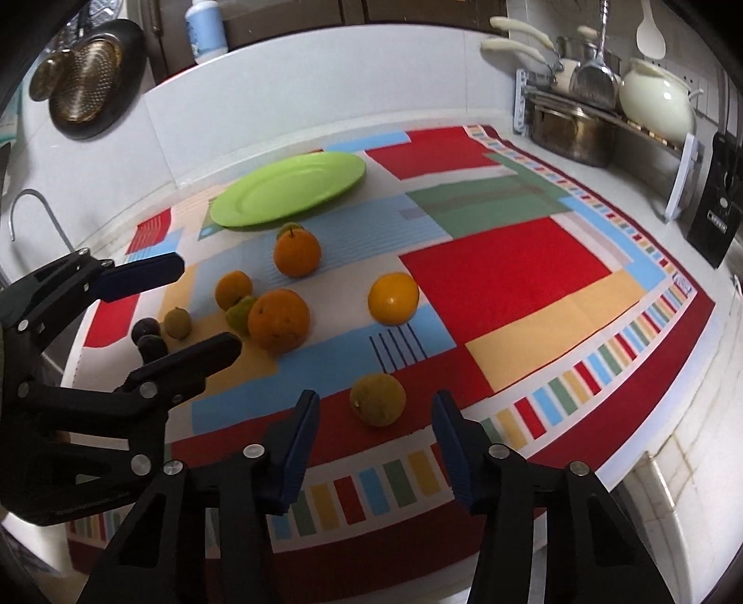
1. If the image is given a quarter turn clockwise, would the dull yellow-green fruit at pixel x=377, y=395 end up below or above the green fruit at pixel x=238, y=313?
below
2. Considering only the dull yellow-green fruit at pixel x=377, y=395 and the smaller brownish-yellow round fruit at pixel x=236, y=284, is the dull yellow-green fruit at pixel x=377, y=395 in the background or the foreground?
the foreground
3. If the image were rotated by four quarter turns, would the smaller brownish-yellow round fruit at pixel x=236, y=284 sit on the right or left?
left
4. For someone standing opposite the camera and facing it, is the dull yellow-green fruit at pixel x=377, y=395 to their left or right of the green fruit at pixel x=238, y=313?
left
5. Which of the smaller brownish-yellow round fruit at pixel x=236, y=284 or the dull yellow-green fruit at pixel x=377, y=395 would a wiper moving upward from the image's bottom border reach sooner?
the dull yellow-green fruit
